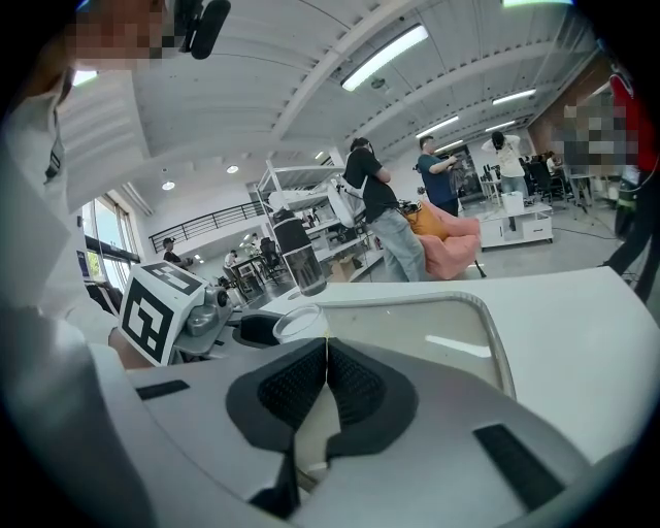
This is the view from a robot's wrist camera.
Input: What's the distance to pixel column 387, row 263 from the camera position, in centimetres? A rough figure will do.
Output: Pixel column 387, row 263 sits about 146 centimetres away.
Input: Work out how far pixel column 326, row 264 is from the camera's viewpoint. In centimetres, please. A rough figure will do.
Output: Its depth is about 229 centimetres.
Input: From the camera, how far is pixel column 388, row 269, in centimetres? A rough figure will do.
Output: 147 centimetres.
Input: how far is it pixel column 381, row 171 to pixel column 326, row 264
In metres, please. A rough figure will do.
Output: ~1.48 metres
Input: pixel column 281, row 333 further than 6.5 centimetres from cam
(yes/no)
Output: yes
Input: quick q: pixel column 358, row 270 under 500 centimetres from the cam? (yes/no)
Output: yes
